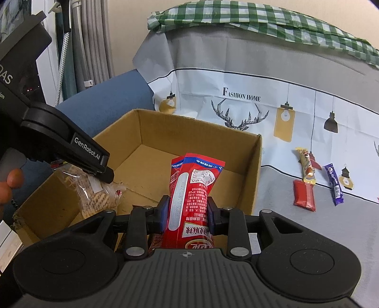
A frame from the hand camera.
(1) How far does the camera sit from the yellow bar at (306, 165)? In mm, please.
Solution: 379 millimetres.
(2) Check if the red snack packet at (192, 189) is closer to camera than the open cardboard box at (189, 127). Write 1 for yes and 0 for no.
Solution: 1
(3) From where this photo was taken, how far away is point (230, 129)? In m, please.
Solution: 0.310 metres.
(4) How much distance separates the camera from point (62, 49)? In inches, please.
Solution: 18.7 inches.
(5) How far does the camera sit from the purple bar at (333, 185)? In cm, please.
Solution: 33.1 centimetres.
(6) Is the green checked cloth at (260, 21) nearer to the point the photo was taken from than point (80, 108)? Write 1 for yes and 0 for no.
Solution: 0
